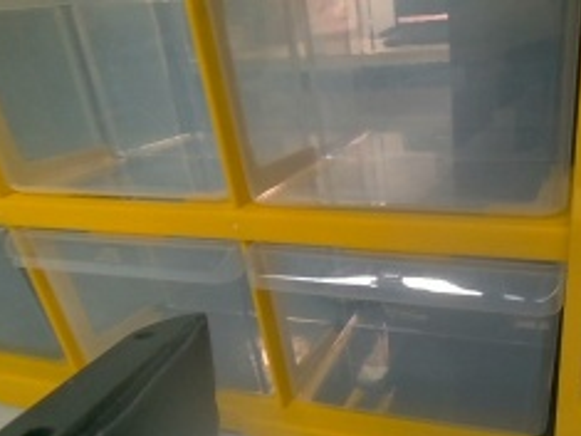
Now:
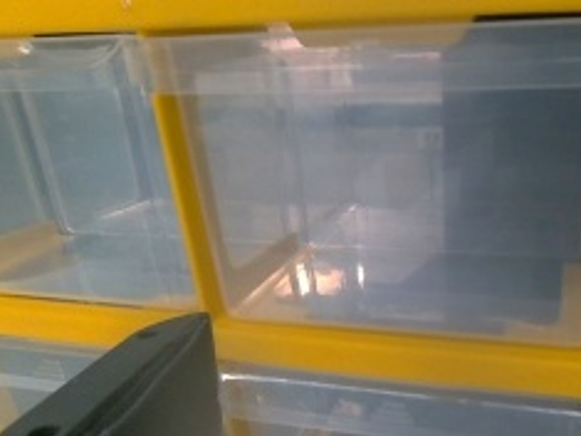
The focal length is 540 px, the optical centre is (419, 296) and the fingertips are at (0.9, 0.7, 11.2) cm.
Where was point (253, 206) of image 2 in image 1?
[276, 118]
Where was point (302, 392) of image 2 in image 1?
[317, 262]
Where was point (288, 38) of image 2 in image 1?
out of view
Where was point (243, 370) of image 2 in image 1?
[266, 247]
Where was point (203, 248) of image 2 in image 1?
[232, 145]
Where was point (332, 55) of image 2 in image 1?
out of view
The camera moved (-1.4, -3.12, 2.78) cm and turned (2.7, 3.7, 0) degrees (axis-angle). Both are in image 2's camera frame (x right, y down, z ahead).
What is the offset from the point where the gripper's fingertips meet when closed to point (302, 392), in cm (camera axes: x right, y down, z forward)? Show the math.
In image 1: (317, 262)
Lens distortion: small
Corrected for the turn = (317, 262) rotated by (-2.7, -3.7, 0) degrees = (281, 287)
Shift in y = 287 - 392 = -105 px
Pixels from centre = 287 - 296 = -9 px
Depth = (focal length * move down - pixels from centre * move ahead) / shift = (540 * (-3.12) - (-9) * 2.78) / (-105) = (-1684.8 - (-25.02)) / (-105) = -1659.78 / (-105) = 15.8 cm
Right of the camera = (x - centre x) * depth / focal length = (302 - 419) * 15.8 / 540 = -3.4 cm
Down from the camera = (y - centre y) * depth / focal length = (392 - 296) * 15.8 / 540 = 2.8 cm
From the fingertips = (right, down, depth) - fingertips = (-3.4, 2.8, 15.8) - (0.9, 0.7, 11.2) = (-4.3, 2.1, 4.6) cm
Is that point where the fingertips would close? no
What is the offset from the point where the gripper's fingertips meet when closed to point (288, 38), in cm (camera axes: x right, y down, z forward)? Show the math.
In image 1: out of view, so can't triangulate
Depth by eye ~ 12.4 cm
Right of the camera = (x - centre x) * depth / focal length = (288 - 419) * 12.4 / 540 = -3.0 cm
Down from the camera = (y - centre y) * depth / focal length = (38 - 296) * 12.4 / 540 = -5.9 cm
From the fingertips = (right, down, depth) - fingertips = (-3.0, -5.9, 12.4) - (0.9, 0.7, 11.2) = (-3.9, -6.6, 1.2) cm
Is that point where the fingertips would close? no
